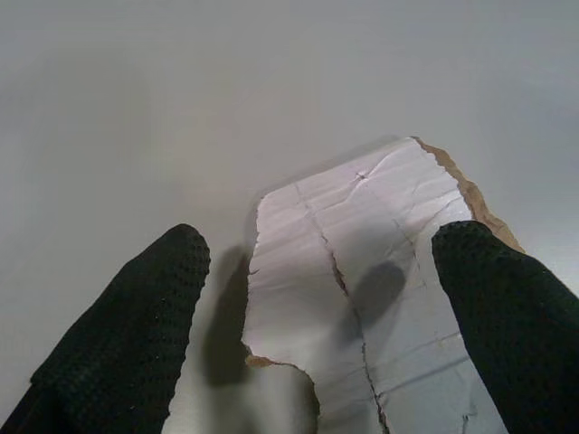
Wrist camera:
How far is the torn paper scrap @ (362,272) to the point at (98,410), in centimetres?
Roughly 7.4 cm

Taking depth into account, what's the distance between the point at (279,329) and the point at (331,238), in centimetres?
Roughly 3.2 cm

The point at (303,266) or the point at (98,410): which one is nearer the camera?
The point at (98,410)

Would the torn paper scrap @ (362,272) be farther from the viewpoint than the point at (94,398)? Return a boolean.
True

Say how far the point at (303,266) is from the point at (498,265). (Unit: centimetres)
Roughly 5.7 cm

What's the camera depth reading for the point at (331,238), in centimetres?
Roughly 11.8 cm

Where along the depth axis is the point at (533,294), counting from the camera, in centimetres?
Roughly 6.4 cm

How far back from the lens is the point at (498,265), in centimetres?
Roughly 7.3 cm

